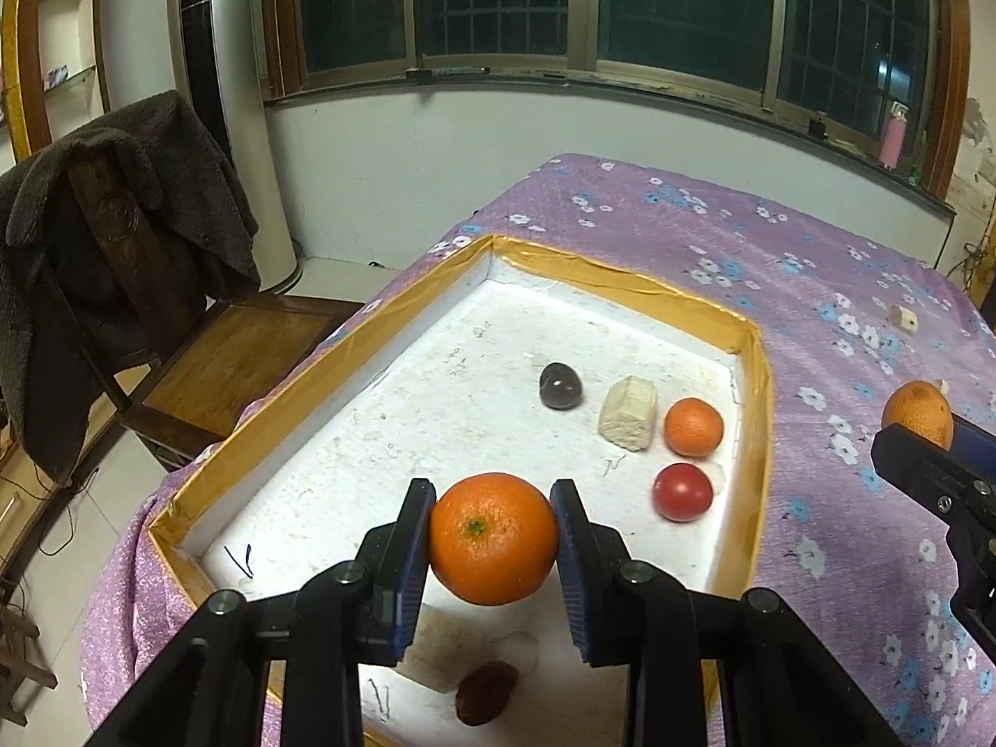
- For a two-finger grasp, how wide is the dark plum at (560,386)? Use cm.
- roughly 2.4 centimeters
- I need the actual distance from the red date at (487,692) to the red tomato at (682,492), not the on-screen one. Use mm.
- About 120 millimeters, straight-line.
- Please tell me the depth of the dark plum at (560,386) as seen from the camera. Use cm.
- About 23.2 centimeters from the camera.
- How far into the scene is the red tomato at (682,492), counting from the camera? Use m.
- Roughly 0.178 meters.
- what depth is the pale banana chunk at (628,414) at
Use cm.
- About 20.5 centimeters.
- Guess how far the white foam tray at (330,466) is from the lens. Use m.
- I'd say 0.206 meters.
